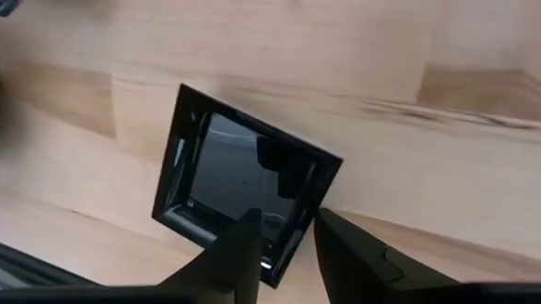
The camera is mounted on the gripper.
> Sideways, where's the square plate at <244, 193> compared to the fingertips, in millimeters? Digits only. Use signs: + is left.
18
